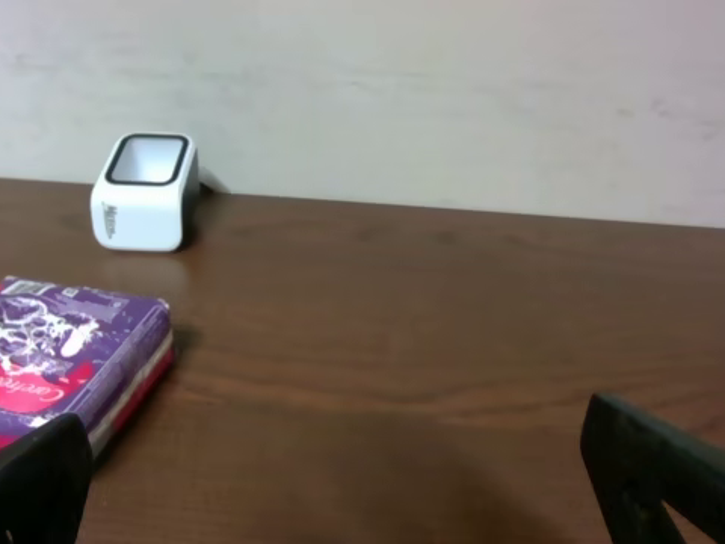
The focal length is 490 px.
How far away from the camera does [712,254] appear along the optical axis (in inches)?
21.76

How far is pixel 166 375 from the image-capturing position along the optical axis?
1.087ft

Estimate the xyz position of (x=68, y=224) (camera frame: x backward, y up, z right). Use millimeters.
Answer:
(-507, 52, -319)

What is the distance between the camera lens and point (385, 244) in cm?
52.1

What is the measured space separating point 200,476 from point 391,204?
408 millimetres

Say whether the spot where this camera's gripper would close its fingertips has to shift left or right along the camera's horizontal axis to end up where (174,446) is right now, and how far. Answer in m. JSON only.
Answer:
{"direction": "left", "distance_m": 0.104}

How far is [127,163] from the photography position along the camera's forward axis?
0.467 metres

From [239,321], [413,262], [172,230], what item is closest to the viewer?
[239,321]

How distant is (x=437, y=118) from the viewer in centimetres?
54.5

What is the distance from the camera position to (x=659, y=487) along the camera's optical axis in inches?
3.10

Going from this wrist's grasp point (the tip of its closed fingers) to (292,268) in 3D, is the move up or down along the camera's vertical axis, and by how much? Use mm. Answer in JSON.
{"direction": "up", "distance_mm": 38}

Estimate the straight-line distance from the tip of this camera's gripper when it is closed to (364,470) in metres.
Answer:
0.205

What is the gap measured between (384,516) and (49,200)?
52.9 cm

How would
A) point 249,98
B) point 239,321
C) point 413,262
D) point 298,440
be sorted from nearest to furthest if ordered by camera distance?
point 298,440
point 239,321
point 413,262
point 249,98

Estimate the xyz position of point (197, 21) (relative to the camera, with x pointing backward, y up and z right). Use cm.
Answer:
(-49.8, 26.2, -17.3)

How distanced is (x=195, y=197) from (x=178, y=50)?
0.158 meters

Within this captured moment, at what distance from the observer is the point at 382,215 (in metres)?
0.583

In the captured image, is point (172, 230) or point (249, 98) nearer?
point (172, 230)

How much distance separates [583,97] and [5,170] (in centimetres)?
69.3

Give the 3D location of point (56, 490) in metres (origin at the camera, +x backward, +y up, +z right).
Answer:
(-0.080, -0.038, -0.053)

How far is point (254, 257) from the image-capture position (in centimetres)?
47.9

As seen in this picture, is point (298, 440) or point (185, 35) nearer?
point (298, 440)

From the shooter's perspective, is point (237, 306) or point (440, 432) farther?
point (237, 306)

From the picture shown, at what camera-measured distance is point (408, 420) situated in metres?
0.318

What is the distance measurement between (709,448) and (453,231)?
490mm

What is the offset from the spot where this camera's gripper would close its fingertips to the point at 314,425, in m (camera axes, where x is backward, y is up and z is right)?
(-0.214, -0.062, -0.023)

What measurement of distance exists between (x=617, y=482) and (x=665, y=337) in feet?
1.273
